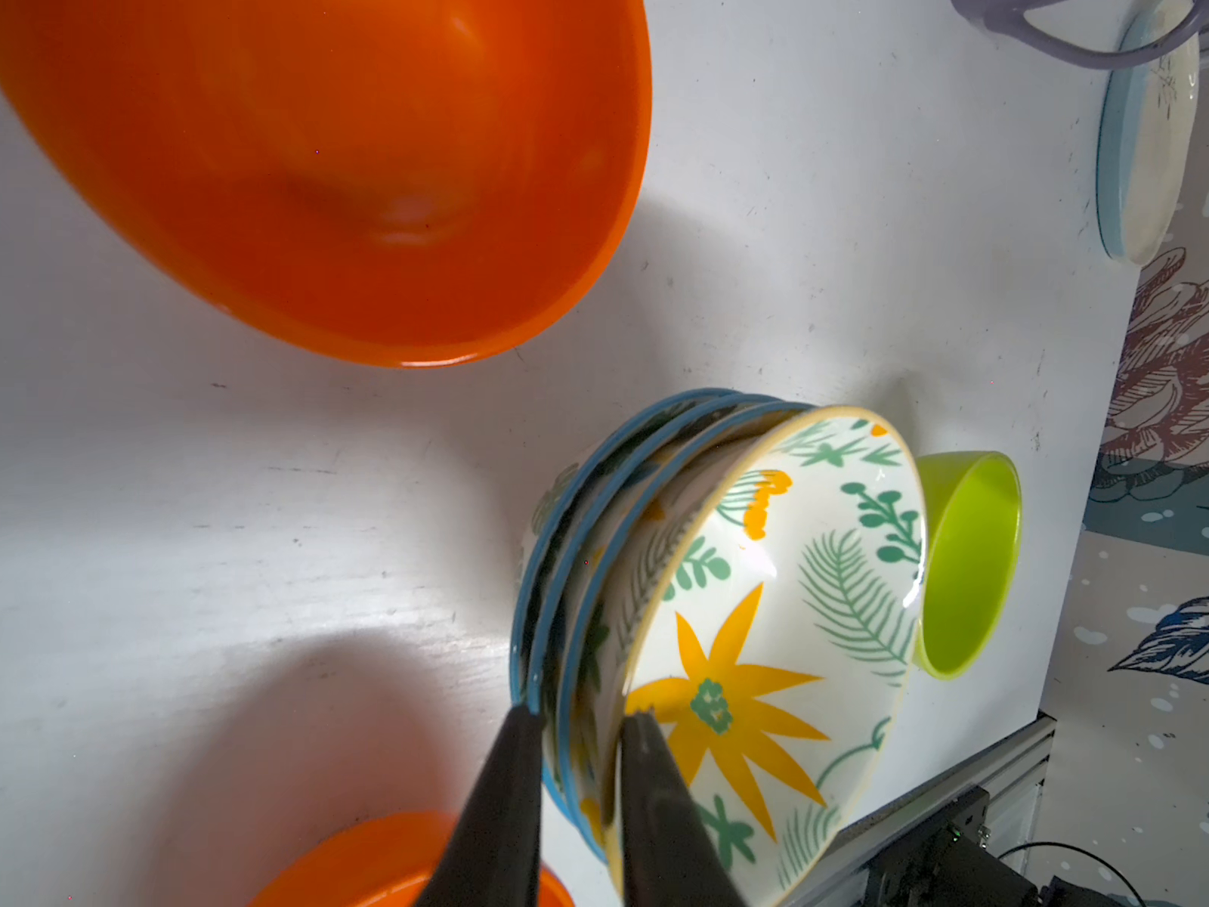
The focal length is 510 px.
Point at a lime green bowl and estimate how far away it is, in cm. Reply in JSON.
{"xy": [975, 512], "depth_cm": 28.3}
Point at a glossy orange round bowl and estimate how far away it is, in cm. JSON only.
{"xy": [375, 168], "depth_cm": 12.9}
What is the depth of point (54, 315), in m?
0.110
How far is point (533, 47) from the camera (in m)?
0.121
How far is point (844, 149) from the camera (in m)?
0.245
